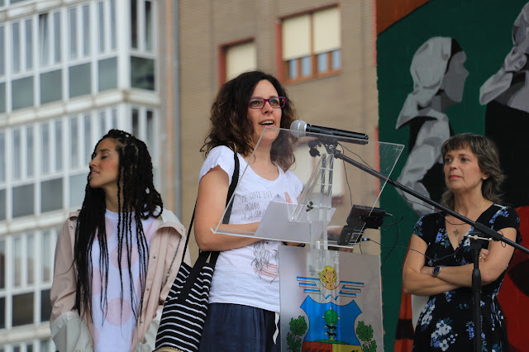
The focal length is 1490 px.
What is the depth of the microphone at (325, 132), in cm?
555.1
